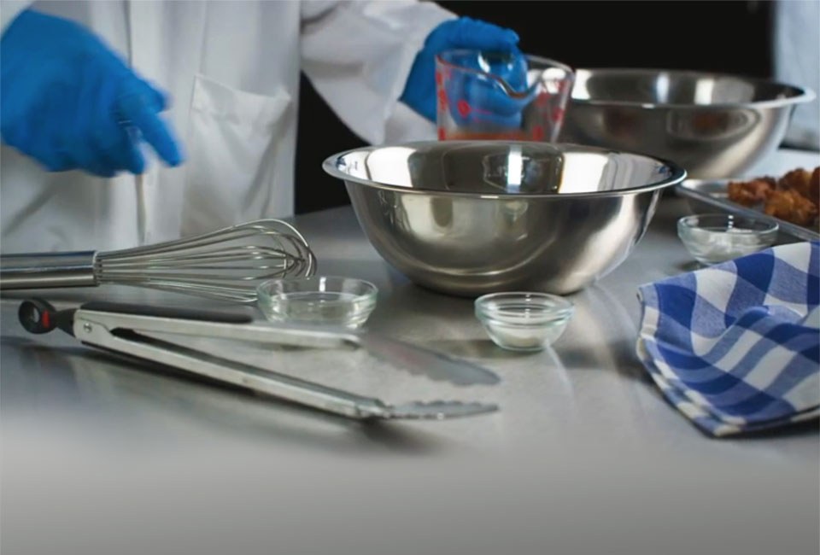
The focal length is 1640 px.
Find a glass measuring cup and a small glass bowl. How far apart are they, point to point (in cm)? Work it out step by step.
Glass measuring cup: at (500, 96), depth ≈ 151.9 cm
Small glass bowl: at (318, 300), depth ≈ 115.1 cm
Offset across the image ≈ 23.7 cm
Depth offset = 151.9 − 115.1 = 36.8 cm
Straight-line distance = √(offset across the image² + depth offset²) = √(23.7² + 36.8²) = 43.8 cm
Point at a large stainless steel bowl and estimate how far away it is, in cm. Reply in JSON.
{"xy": [503, 210], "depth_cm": 117.0}
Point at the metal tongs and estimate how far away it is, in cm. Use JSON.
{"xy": [240, 374], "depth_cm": 101.8}
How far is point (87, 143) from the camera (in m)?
1.36
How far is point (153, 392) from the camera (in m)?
1.06
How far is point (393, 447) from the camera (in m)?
0.99
